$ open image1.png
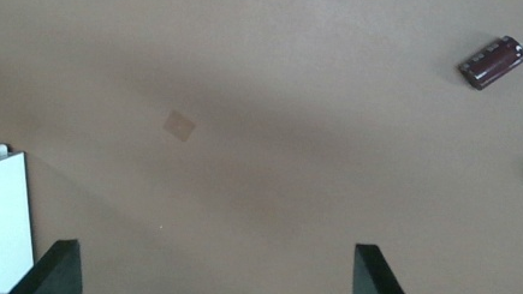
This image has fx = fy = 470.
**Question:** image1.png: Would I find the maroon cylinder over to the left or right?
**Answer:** Right.

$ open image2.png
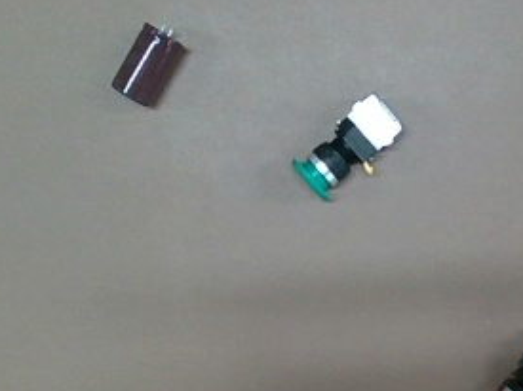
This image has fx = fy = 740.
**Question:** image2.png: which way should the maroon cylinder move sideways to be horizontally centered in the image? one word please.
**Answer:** Right.

